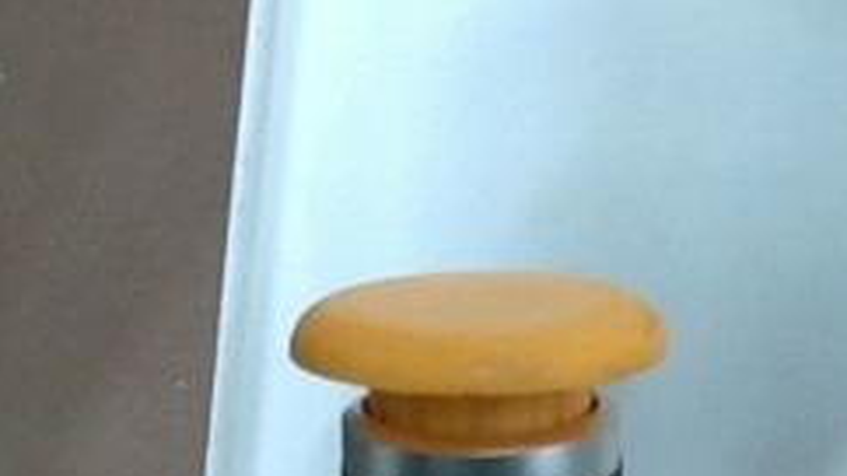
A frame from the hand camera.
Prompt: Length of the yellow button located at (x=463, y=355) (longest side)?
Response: 1.4 inches

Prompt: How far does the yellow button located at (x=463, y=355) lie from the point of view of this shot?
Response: 5.2 inches

